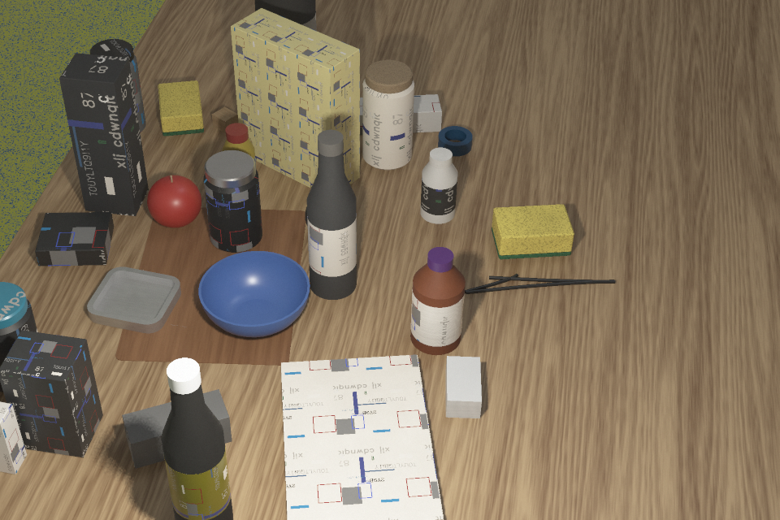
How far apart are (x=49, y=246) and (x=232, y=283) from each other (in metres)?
0.247

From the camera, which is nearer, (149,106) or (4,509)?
(4,509)

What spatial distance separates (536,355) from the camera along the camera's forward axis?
1.428 metres

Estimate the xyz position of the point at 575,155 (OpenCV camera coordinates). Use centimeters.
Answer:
(27.2, -15.3, 173.1)

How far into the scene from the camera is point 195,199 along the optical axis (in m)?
1.563

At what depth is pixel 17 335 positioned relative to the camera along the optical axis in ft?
4.308

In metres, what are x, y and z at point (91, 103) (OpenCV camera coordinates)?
(-0.377, -0.198, 1.492)

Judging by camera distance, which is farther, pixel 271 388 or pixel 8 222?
pixel 8 222

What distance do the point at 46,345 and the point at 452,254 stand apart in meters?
0.459

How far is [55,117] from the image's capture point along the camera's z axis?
9.535ft

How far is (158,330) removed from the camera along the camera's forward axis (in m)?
1.445

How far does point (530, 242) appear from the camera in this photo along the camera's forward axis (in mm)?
1541

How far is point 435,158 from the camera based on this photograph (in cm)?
155.3

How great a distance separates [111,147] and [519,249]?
54.8 cm

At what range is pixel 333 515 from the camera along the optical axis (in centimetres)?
122.3

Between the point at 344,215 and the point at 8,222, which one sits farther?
the point at 8,222

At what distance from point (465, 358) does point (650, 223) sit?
394 mm
